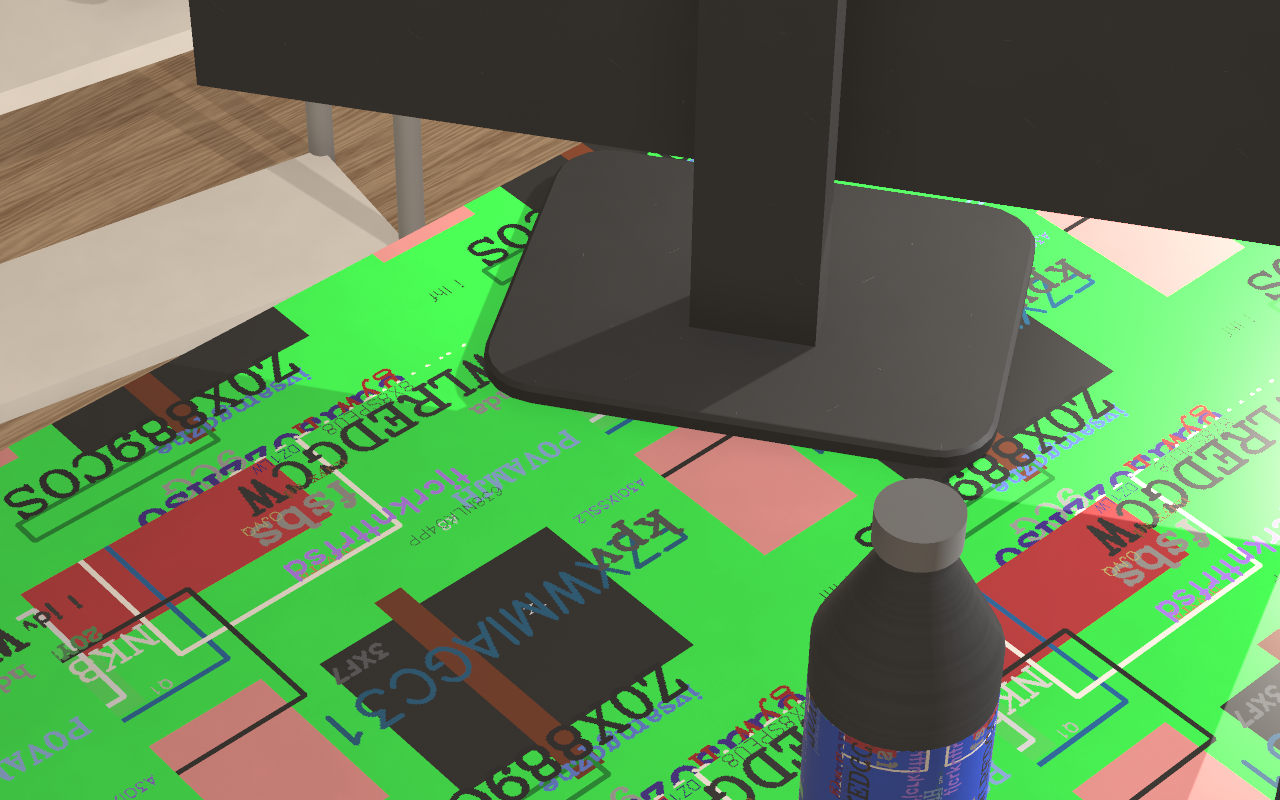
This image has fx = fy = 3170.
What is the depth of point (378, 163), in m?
2.584
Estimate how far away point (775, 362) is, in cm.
134.4
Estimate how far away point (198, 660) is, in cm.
122.5
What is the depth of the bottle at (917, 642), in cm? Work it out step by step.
Physical size ≈ 6.3 cm
Opposite edges: (810, 635), (1004, 648)
Size in the image = √((1004 - 810)² + (648 - 635)²) = 194 px
Distance from the camera = focal length × physical size / size in the image = 3170 × 6.3 / 194 = 102.9 cm
